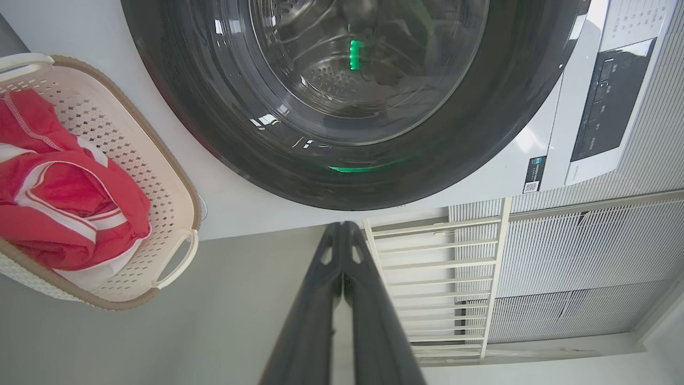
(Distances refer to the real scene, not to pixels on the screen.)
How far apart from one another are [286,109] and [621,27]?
0.395 metres

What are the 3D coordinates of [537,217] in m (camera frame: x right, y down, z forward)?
(0.935, 0.155, 1.222)

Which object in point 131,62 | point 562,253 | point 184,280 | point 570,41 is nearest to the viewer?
point 570,41

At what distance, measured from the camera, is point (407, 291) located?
1.663 meters

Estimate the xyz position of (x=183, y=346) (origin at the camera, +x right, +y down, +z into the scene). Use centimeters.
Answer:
(-30.5, 30.8, 48.2)

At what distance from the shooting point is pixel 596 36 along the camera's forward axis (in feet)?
0.869

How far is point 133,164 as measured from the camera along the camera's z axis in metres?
0.386

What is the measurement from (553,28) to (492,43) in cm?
5.2

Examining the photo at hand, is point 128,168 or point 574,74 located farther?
point 128,168

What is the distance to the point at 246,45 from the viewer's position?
12.46 inches

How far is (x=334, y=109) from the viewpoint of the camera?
357 millimetres

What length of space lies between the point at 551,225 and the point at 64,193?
5.449ft

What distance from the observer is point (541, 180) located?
0.378 meters

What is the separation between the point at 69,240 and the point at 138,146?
0.526 ft

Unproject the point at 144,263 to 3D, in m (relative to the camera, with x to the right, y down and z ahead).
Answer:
(-0.278, 0.110, 0.355)

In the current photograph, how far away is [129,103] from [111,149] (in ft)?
0.285

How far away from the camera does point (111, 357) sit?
0.363 meters

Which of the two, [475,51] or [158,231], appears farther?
[158,231]

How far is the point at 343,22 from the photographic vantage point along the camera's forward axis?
0.308 metres

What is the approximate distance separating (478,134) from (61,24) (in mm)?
524

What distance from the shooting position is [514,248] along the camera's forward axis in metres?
1.353

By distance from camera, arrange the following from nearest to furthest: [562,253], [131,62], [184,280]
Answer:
[131,62] < [184,280] < [562,253]

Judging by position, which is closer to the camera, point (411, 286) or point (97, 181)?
point (97, 181)
